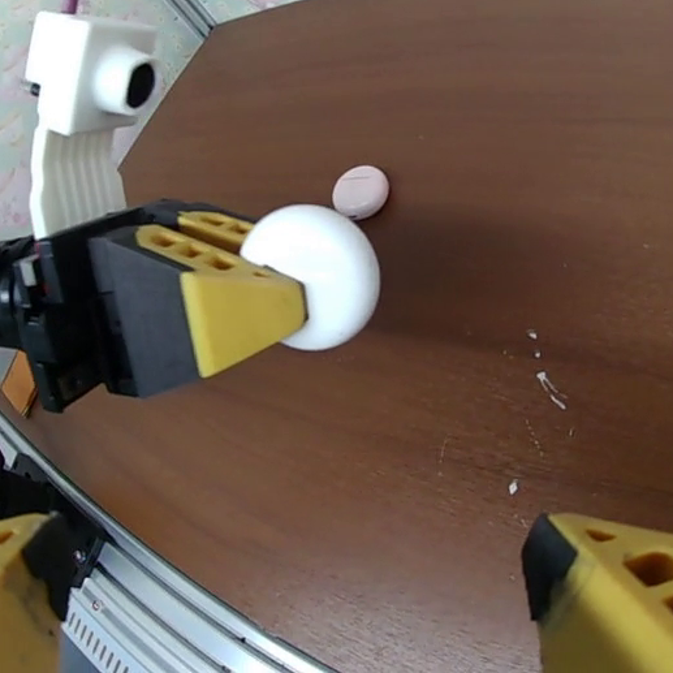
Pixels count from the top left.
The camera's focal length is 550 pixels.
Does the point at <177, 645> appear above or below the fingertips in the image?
below
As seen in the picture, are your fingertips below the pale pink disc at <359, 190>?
yes
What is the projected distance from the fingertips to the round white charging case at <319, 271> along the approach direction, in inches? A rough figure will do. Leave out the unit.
4
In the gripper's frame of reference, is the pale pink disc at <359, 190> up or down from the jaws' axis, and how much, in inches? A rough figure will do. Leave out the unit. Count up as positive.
-2
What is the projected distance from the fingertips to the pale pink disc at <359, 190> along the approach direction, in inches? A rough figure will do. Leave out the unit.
15
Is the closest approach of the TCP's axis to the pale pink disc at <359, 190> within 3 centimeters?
no
